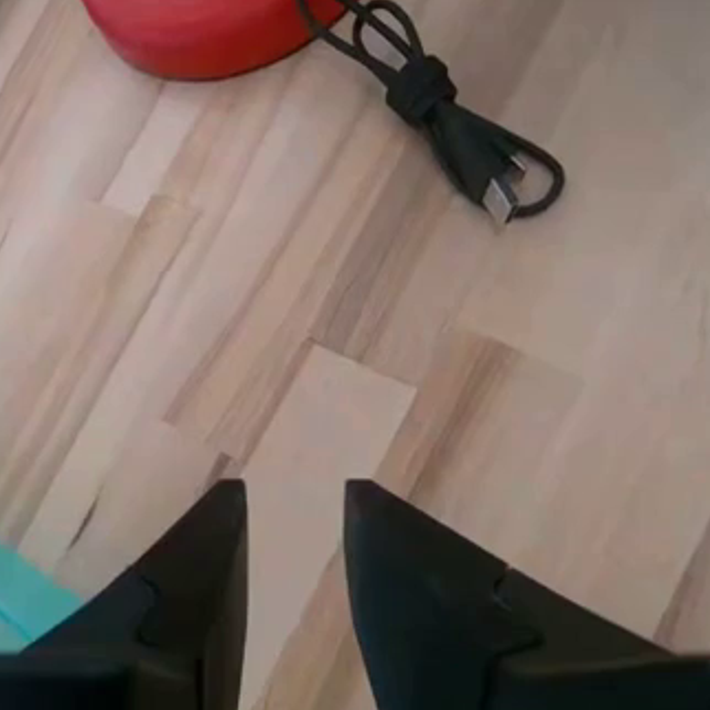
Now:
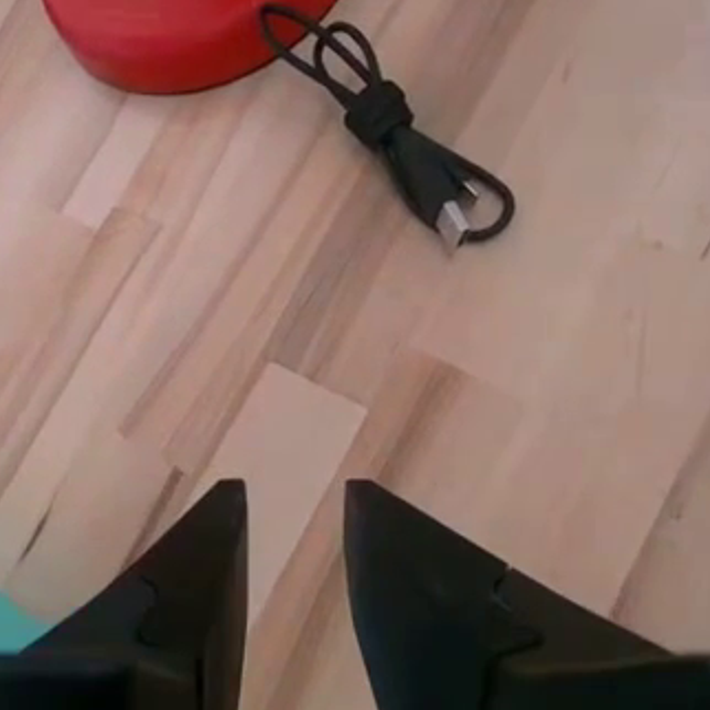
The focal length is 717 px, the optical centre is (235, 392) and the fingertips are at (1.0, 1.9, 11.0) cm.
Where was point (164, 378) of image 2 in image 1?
[208, 364]
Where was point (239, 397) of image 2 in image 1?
[284, 382]
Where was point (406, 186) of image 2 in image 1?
[450, 163]
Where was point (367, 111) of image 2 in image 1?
[408, 87]
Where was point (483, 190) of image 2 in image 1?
[531, 164]
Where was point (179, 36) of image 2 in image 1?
[216, 21]
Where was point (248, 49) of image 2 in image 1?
[285, 31]
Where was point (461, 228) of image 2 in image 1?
[510, 203]
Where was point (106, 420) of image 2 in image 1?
[152, 407]
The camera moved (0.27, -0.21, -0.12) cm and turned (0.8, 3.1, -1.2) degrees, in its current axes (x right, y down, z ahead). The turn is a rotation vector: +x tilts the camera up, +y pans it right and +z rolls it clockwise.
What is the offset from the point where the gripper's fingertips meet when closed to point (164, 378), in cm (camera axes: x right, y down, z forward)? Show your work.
In image 1: (208, 364)
Lens distortion: small
Without the rotation = (208, 364) rotated by (-0.8, -3.1, 1.2) degrees = (170, 373)
Shift in x = 170 - 164 = 6 px, too small to triangulate
Estimated depth ≈ 27.6 cm
Right of the camera = (x - centre x) · depth / focal length = (164 - 235) · 27.6 / 717 = -2.7 cm
Down from the camera = (y - centre y) · depth / focal length = (378 - 392) · 27.6 / 717 = -0.5 cm
Offset = (right, down, depth) - fingertips = (-2.7, -0.5, 27.6) - (1.0, 1.9, 11.0) = (-3.7, -2.4, 16.6) cm
Is that point where the fingertips would close? no
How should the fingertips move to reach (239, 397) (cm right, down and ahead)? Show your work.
In image 1: (284, 382)
Lens distortion: small
Without the rotation = (284, 382) rotated by (-0.8, -3.1, 1.2) degrees = (245, 393)
Shift in x = 245 - 239 = 6 px, too small to triangulate
Estimated depth ≈ 26.5 cm
Right of the camera = (x - centre x) · depth / focal length = (239 - 235) · 26.5 / 717 = 0.1 cm
Down from the camera = (y - centre y) · depth / focal length = (397 - 392) · 26.5 / 717 = 0.2 cm
Offset = (right, down, depth) - fingertips = (0.1, 0.2, 26.5) - (1.0, 1.9, 11.0) = (-0.9, -1.7, 15.5) cm
Is that point where the fingertips would close? no
